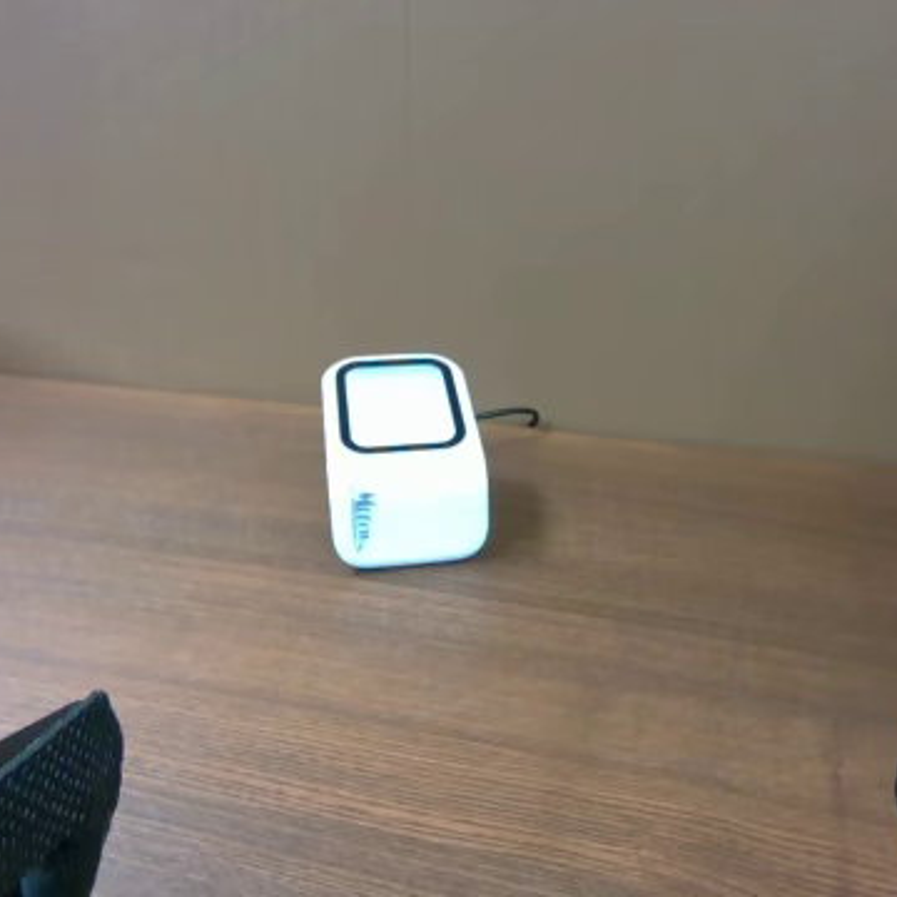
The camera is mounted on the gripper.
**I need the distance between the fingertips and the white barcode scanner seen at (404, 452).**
37.6 centimeters.

